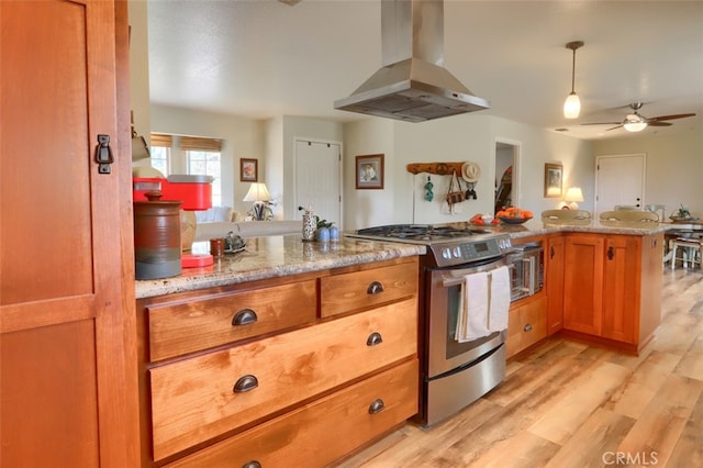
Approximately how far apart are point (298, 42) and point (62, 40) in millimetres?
2761

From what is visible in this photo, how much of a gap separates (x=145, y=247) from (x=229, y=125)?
19.5 feet

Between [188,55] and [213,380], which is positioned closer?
[213,380]

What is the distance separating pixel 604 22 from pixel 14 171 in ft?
11.6

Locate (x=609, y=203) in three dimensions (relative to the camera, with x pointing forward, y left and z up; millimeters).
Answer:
(9078, -5505, 646)

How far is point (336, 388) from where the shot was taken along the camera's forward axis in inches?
63.7

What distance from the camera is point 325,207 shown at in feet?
23.2

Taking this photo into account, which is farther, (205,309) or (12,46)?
(205,309)

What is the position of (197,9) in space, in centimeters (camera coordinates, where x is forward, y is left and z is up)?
(280, 102, 148)

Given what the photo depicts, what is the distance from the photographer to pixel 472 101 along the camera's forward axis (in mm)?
2238

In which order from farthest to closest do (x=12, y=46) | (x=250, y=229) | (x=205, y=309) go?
(x=250, y=229)
(x=205, y=309)
(x=12, y=46)

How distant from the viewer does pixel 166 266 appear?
119cm

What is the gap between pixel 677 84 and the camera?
4.54m

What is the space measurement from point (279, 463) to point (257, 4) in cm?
263

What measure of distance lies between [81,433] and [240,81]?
4.25 metres

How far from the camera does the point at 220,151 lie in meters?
6.84

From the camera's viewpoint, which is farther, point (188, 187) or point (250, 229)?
point (250, 229)

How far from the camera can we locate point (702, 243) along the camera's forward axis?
5859 mm

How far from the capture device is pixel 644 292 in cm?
288

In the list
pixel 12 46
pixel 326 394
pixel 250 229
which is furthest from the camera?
pixel 250 229

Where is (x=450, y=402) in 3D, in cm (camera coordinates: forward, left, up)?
(204, -48, -81)

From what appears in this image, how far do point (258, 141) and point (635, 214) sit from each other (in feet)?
17.7

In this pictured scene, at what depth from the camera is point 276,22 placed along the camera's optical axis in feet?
9.91
